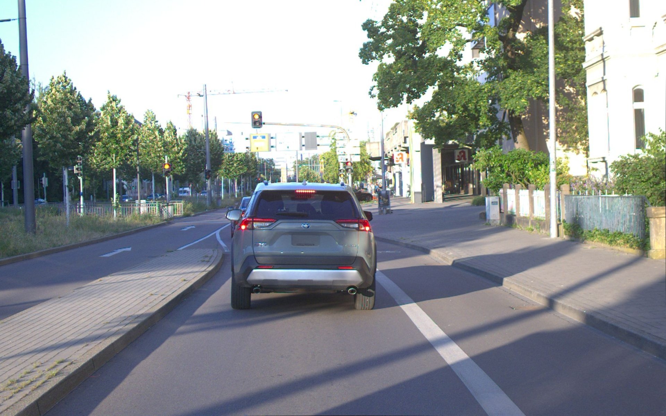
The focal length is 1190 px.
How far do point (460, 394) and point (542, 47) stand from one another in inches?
1512

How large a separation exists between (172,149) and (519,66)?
114ft

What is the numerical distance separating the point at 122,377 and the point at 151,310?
4.45 metres

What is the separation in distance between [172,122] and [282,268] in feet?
208

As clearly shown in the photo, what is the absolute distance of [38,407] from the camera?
783 centimetres

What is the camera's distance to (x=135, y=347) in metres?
11.6

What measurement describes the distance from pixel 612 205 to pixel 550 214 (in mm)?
8156

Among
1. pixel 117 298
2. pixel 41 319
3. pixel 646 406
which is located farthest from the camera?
pixel 117 298

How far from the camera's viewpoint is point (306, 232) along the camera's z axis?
14.1 meters

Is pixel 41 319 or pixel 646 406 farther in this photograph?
pixel 41 319

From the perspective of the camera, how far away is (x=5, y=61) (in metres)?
35.2

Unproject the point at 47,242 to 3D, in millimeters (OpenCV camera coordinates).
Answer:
(-7855, 1072, 32955)

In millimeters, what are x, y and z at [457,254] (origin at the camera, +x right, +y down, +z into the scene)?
(2875, 1153, 27088)

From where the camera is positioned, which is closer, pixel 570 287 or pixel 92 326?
pixel 92 326

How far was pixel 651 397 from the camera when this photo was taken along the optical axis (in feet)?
29.6

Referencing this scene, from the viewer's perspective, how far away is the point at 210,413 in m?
8.32

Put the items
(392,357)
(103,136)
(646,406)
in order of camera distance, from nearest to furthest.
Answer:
(646,406)
(392,357)
(103,136)

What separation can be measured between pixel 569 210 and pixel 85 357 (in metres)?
21.6

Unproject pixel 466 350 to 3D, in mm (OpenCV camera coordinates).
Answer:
(1345, 1442, 11757)

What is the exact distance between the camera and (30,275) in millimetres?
23358

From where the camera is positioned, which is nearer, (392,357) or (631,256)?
(392,357)

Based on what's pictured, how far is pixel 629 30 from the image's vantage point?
3385cm

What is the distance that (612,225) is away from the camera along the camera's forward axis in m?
25.4
